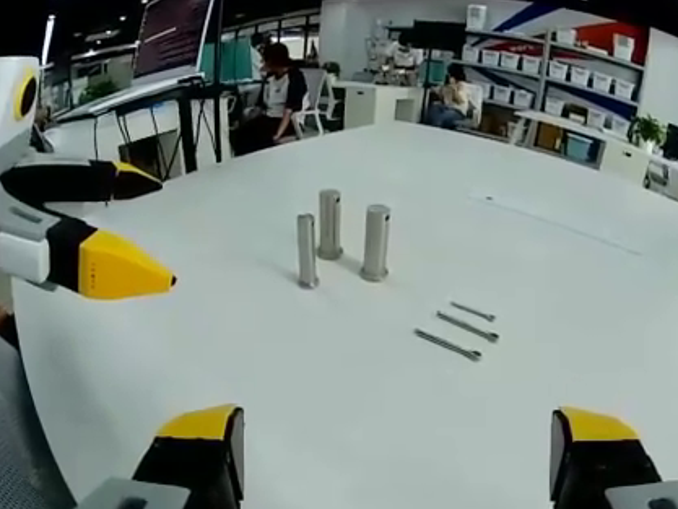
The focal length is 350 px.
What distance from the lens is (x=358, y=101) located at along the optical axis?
132.47 inches

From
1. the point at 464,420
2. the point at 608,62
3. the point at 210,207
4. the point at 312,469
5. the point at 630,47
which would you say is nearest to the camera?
the point at 312,469

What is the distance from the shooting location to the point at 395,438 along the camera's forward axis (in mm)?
169

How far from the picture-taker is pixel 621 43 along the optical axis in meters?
2.702

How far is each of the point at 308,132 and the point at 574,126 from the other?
8.055 ft

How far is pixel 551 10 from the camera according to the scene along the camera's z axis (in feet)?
11.406

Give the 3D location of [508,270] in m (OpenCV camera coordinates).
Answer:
(0.170, 0.016, 0.319)

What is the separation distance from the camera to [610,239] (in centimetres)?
39.3

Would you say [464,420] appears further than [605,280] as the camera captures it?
No

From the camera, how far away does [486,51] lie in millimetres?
4181

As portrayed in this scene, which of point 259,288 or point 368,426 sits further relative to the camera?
point 259,288

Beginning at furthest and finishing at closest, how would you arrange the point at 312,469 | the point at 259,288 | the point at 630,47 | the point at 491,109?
the point at 491,109
the point at 630,47
the point at 259,288
the point at 312,469

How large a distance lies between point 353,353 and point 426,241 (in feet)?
0.603

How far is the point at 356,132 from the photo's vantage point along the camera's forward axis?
910mm

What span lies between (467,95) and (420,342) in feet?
14.442

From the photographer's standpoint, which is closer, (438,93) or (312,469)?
(312,469)

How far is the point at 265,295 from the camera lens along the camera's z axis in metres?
0.283

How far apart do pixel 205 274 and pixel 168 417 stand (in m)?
0.155

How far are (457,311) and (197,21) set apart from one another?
28.27 inches

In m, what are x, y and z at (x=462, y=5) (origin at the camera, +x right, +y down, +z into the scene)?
(1.858, -4.074, 4.260)

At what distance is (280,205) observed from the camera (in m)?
0.446

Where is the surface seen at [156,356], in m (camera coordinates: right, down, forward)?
(-0.133, 0.072, 0.216)

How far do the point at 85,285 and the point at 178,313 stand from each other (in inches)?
6.06
